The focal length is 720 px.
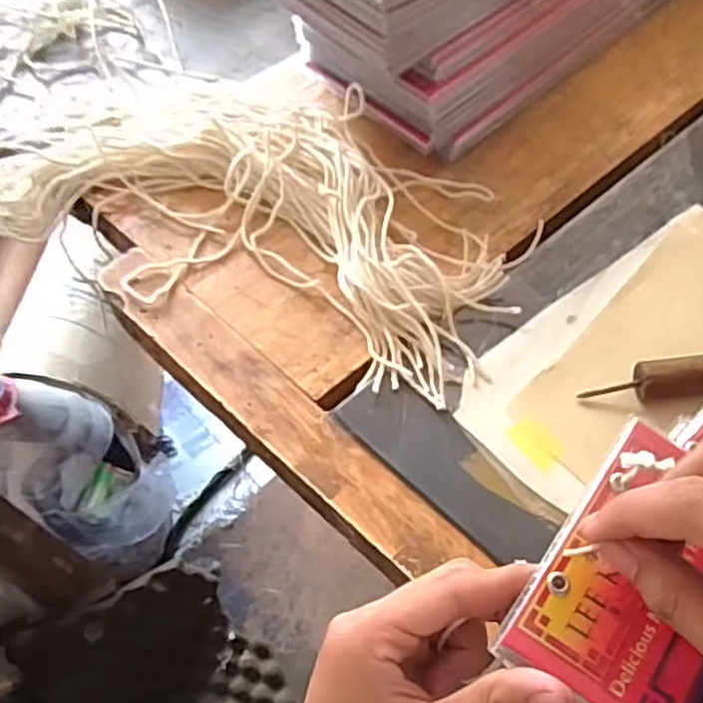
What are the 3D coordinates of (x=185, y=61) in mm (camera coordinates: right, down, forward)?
(-107, -187, 592)

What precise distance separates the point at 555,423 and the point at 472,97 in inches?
8.66

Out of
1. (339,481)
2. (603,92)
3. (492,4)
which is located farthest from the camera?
(603,92)

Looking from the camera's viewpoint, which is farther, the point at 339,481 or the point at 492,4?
the point at 492,4

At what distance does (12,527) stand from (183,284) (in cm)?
62.3

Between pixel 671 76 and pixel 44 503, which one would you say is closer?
pixel 671 76

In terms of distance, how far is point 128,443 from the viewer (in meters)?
1.157

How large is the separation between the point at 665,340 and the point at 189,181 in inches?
11.80

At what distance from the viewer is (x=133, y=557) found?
3.785 feet

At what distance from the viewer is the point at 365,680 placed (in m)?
0.228

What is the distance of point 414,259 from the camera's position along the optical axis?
41.4 cm

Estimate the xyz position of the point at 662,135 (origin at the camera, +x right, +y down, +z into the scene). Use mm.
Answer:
(215, -139, 516)

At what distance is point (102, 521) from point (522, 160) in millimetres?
840

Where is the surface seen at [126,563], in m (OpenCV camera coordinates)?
(-0.353, 0.349, 1.153)

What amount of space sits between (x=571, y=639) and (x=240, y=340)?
255 mm

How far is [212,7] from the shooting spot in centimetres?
63.2

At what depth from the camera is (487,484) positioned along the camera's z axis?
0.350m

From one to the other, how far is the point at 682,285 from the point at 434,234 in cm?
15.1

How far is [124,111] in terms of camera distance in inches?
21.19

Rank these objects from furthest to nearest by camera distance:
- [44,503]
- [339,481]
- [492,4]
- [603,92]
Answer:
[44,503] > [603,92] > [492,4] > [339,481]

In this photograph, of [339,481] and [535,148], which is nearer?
[339,481]

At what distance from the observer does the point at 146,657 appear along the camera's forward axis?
1.012 meters

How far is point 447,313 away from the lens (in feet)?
1.344
